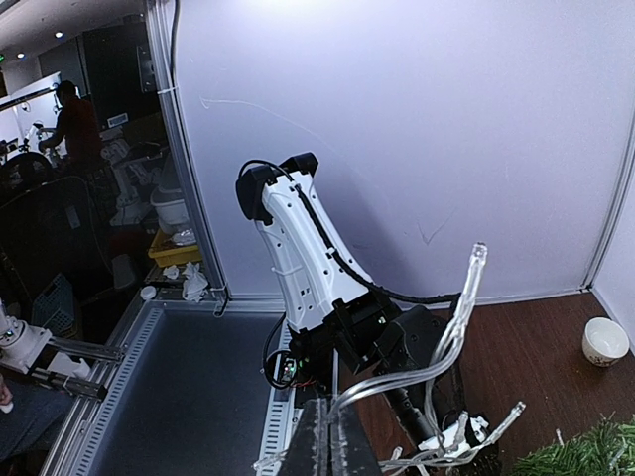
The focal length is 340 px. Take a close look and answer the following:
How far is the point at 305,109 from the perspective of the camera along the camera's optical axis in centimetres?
58.1

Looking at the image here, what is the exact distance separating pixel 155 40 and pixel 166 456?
29.70 inches

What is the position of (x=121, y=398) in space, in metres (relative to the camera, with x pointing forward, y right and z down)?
(0.572, -0.428, 0.346)

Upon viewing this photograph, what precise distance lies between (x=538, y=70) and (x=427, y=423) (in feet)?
2.068

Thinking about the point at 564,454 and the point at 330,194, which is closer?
the point at 564,454

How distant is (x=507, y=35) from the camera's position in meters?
0.473

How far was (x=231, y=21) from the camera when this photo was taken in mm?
491

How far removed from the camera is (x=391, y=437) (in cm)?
49.6

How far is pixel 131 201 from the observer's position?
1.169 metres

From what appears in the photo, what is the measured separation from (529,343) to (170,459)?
0.760m

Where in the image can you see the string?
[458, 317]

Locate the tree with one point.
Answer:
(585, 457)

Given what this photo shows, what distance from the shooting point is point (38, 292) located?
1084 millimetres

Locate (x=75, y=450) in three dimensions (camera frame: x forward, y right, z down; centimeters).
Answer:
(45.1, -49.5, 43.2)

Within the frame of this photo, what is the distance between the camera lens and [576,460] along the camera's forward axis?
0.203 metres

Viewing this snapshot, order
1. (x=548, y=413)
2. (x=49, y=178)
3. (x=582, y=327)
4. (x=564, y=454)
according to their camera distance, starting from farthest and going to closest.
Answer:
(x=49, y=178)
(x=582, y=327)
(x=548, y=413)
(x=564, y=454)

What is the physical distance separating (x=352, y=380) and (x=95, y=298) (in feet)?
4.228

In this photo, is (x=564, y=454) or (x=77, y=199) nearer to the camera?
(x=564, y=454)

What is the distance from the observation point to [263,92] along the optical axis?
56.5cm
